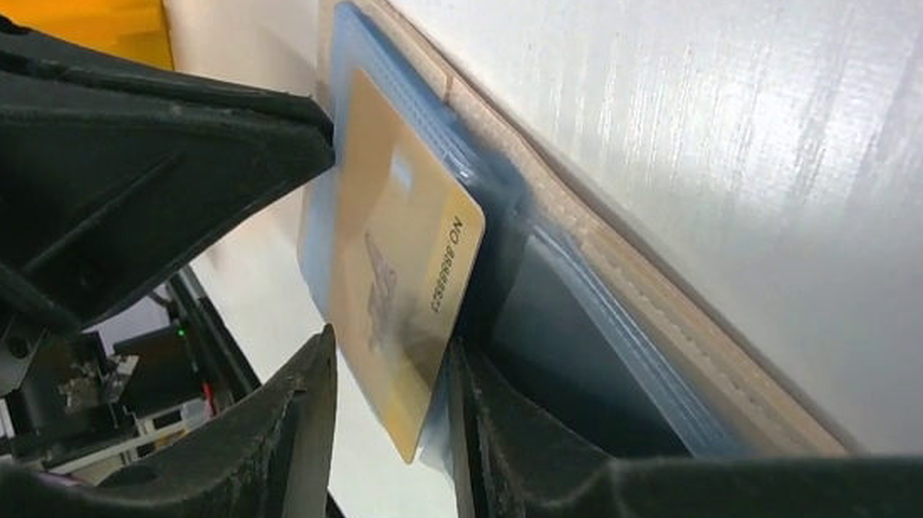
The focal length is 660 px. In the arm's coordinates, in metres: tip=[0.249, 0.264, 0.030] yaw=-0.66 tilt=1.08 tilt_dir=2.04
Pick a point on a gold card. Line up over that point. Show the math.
Gold card: pixel (408, 223)
Going straight down, the gripper lands at: (403, 345)
Offset right in the image ≈ 0.001 m
Offset up in the image ≈ 0.030 m
Image right, in the arm's axes = (cos(yaw), sin(yaw)) = (cos(-0.66), sin(-0.66)) = (0.790, -0.613)
Image up, in the arm's axes = (-sin(yaw), cos(yaw)) = (0.613, 0.790)
Move = offset right · image right + offset up · image up = 0.001 · (0.790, -0.613) + 0.030 · (0.613, 0.790) = (0.019, 0.023) m
New position = tip + move = (0.249, 0.264) + (0.019, 0.023) = (0.268, 0.287) m
Distance to move = √(0.019² + 0.023²) = 0.030 m
Lined up before moving (within 0.02 m)? 0.030 ≥ 0.02, so no
